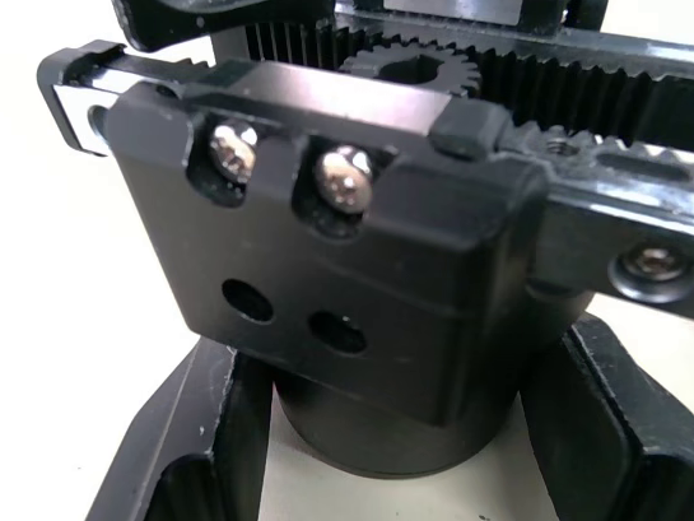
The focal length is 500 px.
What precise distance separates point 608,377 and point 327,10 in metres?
0.059

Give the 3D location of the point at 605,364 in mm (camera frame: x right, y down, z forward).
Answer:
(34, 14, 64)

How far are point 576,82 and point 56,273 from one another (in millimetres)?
116

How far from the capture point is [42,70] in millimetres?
63

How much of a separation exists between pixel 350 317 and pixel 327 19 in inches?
1.60

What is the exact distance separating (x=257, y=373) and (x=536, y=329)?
39 millimetres

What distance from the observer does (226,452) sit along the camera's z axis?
0.197ft

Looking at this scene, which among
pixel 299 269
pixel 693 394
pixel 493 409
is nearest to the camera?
pixel 299 269

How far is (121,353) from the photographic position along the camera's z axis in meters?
0.104

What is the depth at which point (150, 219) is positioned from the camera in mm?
53

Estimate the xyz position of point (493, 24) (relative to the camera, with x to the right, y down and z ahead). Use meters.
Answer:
(0.019, -0.030, 0.065)

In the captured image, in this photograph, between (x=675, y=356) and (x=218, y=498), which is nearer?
(x=218, y=498)

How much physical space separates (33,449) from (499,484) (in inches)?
3.25

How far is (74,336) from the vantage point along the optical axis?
107 millimetres

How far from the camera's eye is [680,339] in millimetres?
103

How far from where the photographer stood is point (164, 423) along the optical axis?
61mm

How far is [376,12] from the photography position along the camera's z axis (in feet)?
0.226

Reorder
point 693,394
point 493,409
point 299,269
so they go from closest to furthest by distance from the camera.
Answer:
1. point 299,269
2. point 493,409
3. point 693,394

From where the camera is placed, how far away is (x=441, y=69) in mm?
59

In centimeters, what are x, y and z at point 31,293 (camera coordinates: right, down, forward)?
(-7.2, 0.8, 11.6)

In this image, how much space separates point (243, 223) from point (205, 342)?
3.0cm
